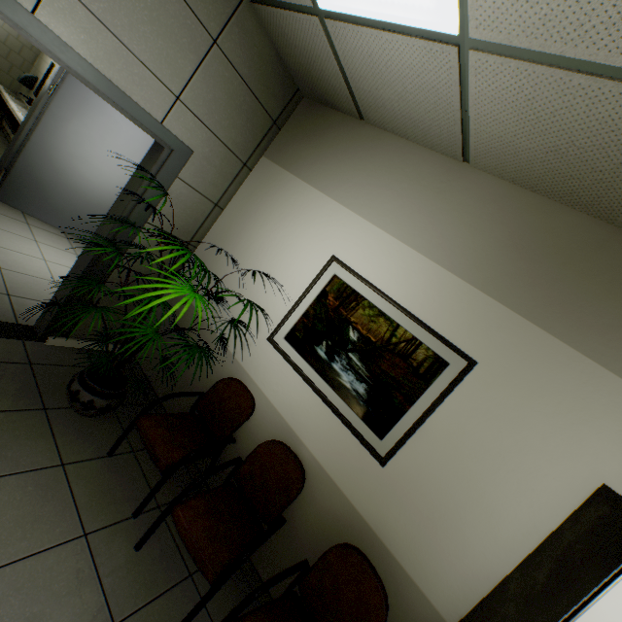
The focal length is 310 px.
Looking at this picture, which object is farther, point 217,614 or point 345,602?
point 217,614

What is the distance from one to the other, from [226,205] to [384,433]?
262 centimetres

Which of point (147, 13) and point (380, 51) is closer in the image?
point (380, 51)

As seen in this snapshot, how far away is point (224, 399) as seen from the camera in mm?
2600

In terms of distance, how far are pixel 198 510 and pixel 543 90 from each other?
9.33 ft

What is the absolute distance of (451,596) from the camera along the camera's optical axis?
173cm

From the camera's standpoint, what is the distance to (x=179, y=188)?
2.79 metres

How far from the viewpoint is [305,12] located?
2.00 m

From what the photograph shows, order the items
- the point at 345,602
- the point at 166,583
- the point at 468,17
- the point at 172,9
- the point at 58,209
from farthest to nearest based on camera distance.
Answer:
the point at 58,209, the point at 172,9, the point at 166,583, the point at 345,602, the point at 468,17

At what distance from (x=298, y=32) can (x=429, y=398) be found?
2685 millimetres

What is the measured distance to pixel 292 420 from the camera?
2.39 m

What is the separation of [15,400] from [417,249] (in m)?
3.08

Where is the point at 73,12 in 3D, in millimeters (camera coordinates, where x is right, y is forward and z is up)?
(-1366, 1788, 1718)

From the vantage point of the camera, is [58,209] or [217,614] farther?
[58,209]

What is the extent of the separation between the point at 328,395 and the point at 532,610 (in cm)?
142

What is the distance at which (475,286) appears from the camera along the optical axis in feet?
6.59

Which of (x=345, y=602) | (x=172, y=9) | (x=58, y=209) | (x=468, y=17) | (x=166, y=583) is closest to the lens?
(x=468, y=17)

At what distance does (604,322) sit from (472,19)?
162cm

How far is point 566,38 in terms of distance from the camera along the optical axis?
44.6 inches

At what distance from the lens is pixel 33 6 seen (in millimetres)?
1686

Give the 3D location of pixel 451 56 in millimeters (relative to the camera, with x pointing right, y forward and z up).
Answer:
(690, 1528, 1249)

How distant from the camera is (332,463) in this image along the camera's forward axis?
7.14 feet

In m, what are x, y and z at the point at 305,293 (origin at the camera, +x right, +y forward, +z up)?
(-0.04, 2.54, 0.14)
